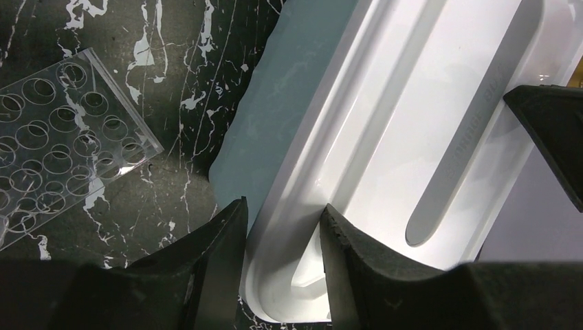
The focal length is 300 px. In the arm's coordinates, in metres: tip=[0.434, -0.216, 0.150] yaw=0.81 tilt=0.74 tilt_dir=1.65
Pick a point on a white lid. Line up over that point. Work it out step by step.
White lid: at (373, 161)
Going straight down, the gripper lands at: (281, 203)
Gap right in the image ≈ 0.037 m
Gap up in the image ≈ 0.022 m
Image right, in the arm's axes = (cos(yaw), sin(yaw)) = (cos(0.81), sin(0.81)) = (0.689, 0.724)
Image up, in the arm's axes = (-sin(yaw), cos(yaw)) = (-0.724, 0.689)
Move = gap right × image right + gap up × image up = 0.037 × (0.689, 0.724) + 0.022 × (-0.724, 0.689) = (0.010, 0.042) m
New position = tip + move = (0.434, -0.216) + (0.010, 0.042) = (0.444, -0.174) m
Distance to move = √(0.010² + 0.042²) = 0.043 m
Lined up to begin with (within 0.02 m)? 0.043 ≥ 0.02, so no
